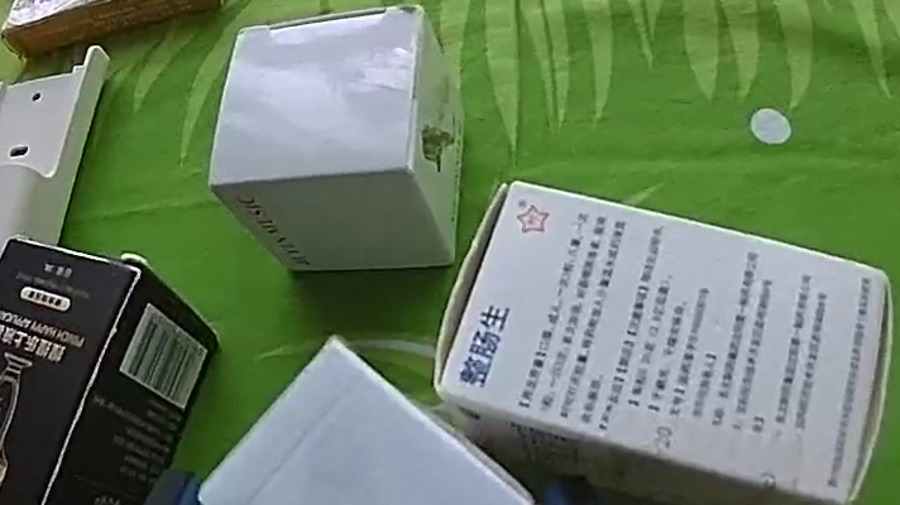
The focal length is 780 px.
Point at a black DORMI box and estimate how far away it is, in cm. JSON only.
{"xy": [47, 436], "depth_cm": 13.4}
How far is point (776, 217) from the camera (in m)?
0.153
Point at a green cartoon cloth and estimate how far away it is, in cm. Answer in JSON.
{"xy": [743, 32], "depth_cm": 17.4}
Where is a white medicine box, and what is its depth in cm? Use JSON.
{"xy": [668, 347], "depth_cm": 11.0}
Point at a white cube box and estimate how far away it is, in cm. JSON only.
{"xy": [331, 145], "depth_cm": 13.9}
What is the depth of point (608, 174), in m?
0.168
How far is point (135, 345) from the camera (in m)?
0.147
